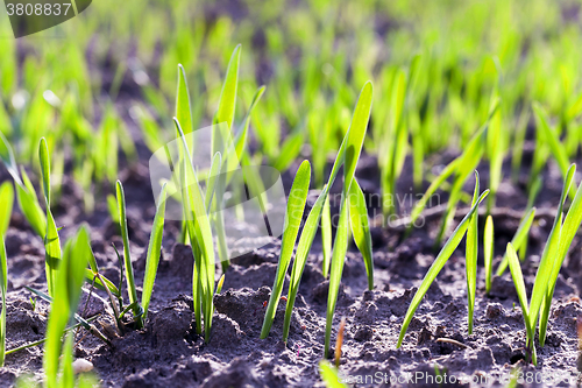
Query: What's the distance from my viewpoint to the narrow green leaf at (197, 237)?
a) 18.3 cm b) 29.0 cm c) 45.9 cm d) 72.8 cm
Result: b)
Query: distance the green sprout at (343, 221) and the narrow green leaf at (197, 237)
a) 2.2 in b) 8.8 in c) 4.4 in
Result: a)
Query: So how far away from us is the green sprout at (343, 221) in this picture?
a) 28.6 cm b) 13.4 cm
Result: a)
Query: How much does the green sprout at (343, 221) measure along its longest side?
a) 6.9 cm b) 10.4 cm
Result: b)
